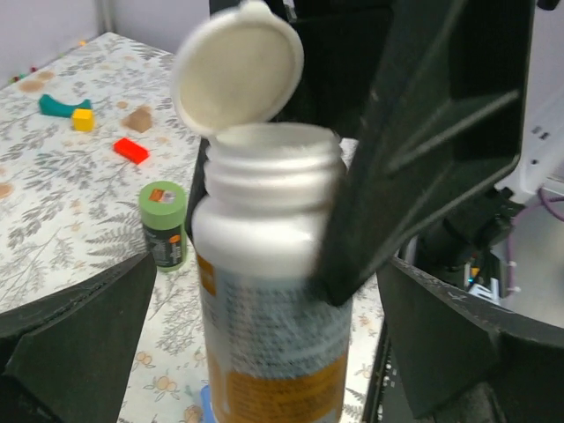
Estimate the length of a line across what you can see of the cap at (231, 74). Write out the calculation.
Actual size ≈ 3.7 cm
Opposite edges: (184, 122), (284, 22)
Size in pixels = sqrt((284 - 184)^2 + (122 - 22)^2) = 141 px
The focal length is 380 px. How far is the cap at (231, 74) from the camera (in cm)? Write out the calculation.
Distance = focal length * actual size / size in pixels = 380 * 3.7 / 141 = 10.0 cm
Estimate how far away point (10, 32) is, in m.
0.650
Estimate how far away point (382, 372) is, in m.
0.417
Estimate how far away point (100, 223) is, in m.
0.493
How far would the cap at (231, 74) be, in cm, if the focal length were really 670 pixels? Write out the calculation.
Distance = focal length * actual size / size in pixels = 670 * 3.7 / 141 = 17.6 cm
